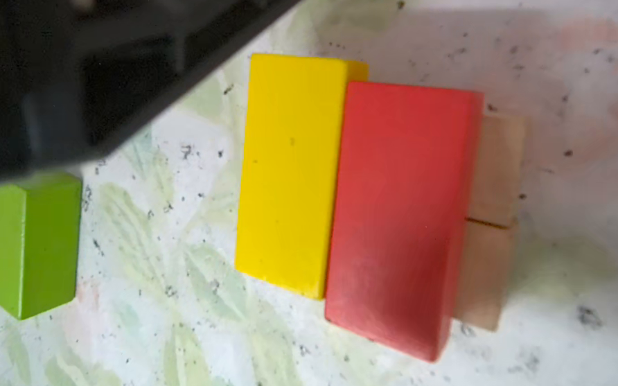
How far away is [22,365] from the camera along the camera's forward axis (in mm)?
267

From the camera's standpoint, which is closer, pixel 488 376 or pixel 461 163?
pixel 461 163

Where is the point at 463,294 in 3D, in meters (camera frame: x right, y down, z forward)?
(0.038, 0.024, 0.125)

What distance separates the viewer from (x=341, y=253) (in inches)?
4.84

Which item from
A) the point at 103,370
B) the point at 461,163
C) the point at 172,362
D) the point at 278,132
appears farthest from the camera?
the point at 103,370

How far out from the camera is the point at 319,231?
0.409 ft

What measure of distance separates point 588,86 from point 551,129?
0.012 m

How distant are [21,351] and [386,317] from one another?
24.6 centimetres

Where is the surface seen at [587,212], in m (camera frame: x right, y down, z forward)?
(0.067, 0.004, 0.122)

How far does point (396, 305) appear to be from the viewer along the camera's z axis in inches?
4.64

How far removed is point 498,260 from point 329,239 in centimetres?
4.1

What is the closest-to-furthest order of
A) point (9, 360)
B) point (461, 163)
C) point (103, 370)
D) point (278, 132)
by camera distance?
point (461, 163)
point (278, 132)
point (103, 370)
point (9, 360)

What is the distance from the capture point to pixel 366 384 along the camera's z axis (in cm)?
15.9

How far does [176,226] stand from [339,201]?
0.095m

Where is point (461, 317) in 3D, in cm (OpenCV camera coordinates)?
(3.8, 2.9, 12.6)

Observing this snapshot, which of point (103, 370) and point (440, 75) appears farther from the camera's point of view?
point (103, 370)

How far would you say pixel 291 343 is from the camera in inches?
6.73

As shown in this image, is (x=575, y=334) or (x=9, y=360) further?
(x=9, y=360)

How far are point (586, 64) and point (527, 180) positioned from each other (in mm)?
30

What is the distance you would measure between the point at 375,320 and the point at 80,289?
171 millimetres

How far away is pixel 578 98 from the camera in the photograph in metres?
0.119

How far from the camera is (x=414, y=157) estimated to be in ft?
0.361

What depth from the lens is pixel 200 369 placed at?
19.5 centimetres
